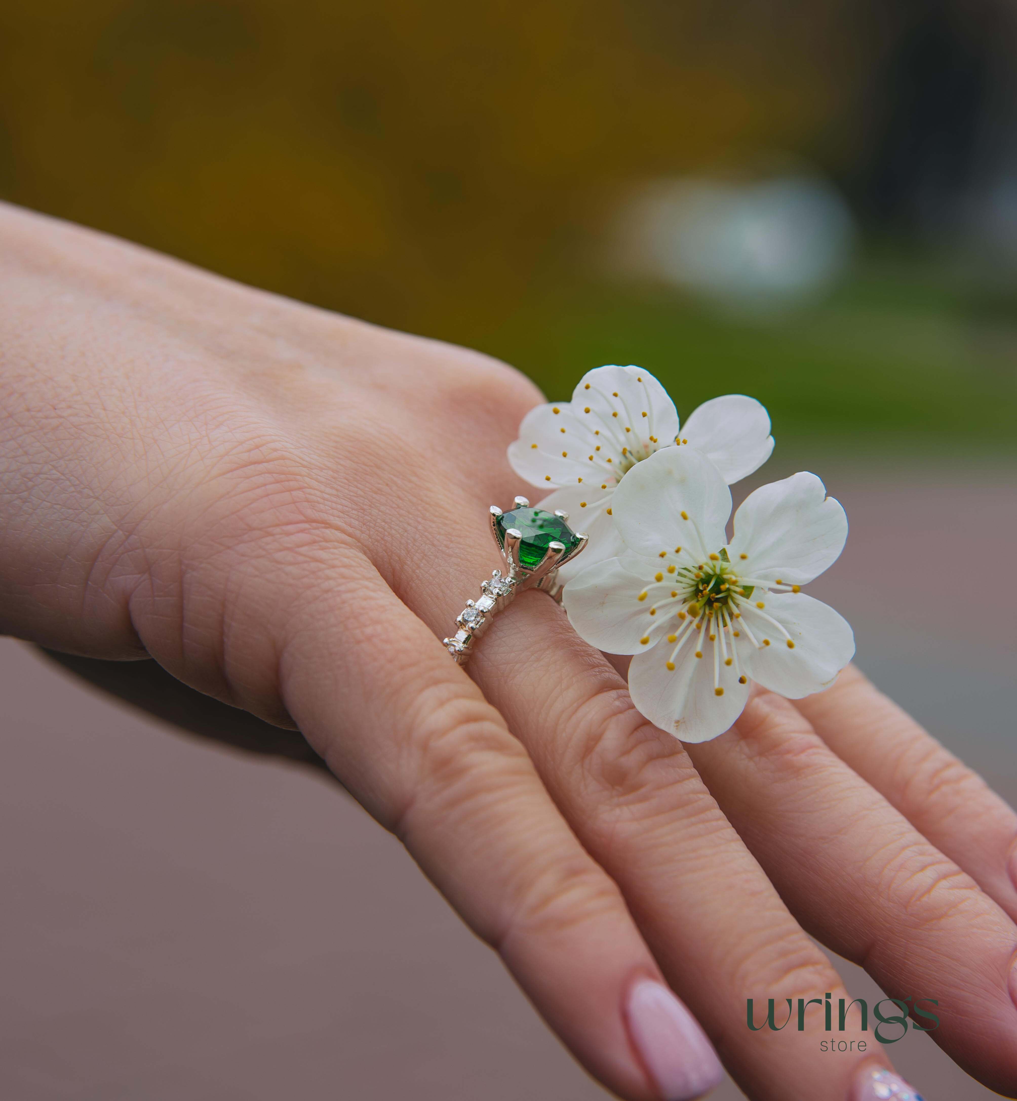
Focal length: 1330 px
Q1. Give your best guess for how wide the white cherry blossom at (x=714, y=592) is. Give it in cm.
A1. 3.0

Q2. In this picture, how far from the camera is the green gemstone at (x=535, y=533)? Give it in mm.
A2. 151

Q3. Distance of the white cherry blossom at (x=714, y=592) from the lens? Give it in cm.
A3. 14.8

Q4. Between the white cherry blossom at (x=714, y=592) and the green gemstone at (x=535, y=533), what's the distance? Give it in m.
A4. 0.021

